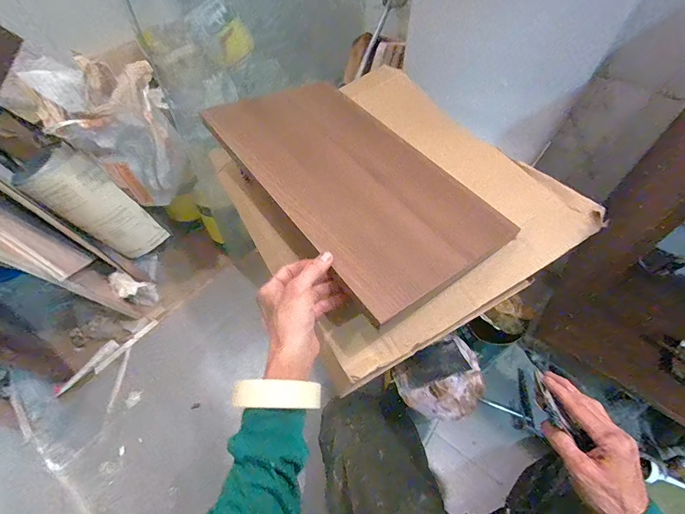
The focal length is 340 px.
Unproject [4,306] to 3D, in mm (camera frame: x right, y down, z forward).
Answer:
(-820, 120, 822)

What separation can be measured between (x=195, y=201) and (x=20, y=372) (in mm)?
584

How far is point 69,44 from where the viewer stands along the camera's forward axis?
3.780ft

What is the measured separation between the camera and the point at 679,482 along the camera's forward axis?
0.75 meters

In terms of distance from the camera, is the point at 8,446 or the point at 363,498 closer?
the point at 363,498

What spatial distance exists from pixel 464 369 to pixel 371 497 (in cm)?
28.3

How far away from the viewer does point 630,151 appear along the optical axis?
29.95 inches

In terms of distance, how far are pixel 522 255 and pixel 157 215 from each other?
98.3 cm

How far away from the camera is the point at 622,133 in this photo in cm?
74.5

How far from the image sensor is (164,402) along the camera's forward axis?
2.697 ft

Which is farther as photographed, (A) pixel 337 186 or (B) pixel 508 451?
(B) pixel 508 451

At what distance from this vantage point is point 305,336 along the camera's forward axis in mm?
357

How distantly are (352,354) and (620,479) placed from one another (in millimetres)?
300

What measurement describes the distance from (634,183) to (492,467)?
0.75m

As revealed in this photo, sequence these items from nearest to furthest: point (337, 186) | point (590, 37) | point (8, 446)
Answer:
point (337, 186) < point (590, 37) < point (8, 446)

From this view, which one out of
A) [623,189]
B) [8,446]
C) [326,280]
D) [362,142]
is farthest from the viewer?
[623,189]

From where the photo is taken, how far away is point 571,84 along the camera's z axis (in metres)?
0.73

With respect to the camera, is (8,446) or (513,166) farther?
(8,446)

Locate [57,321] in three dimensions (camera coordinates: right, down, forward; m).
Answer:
(-0.770, 0.175, 0.918)

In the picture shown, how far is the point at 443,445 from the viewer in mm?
796

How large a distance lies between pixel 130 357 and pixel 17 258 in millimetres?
374

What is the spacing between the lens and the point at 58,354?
90.6 centimetres

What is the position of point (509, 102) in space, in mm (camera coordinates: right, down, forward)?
(420, -388, 854)
